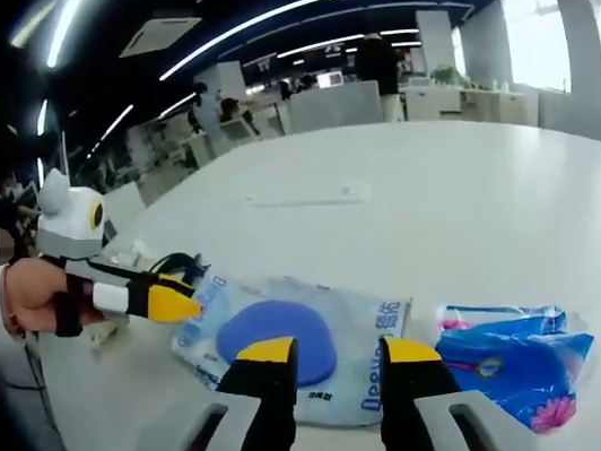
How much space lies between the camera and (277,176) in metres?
0.550

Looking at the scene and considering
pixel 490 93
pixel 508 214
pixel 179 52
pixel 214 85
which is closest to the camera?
pixel 508 214

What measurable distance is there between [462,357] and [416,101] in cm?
297.7

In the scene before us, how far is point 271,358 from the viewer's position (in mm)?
87

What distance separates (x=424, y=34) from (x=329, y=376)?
604.7 cm

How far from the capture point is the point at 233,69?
4.260 m

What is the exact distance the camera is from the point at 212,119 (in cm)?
324.1

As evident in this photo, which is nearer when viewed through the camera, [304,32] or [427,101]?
[427,101]

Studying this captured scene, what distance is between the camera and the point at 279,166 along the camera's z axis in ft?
2.028

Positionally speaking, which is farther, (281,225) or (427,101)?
(427,101)

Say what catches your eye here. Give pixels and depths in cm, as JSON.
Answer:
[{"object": "blue tissue pack", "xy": [512, 358], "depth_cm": 8.8}]

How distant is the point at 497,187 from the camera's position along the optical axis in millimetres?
284

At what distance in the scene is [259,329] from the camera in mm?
193

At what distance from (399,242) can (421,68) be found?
576.1cm

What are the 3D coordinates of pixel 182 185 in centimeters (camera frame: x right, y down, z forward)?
(-44.2, -14.6, 80.5)

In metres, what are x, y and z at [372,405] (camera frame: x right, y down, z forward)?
(0.041, 0.114, 0.114)

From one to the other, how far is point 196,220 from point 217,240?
0.136 meters

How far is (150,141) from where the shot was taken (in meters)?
4.351
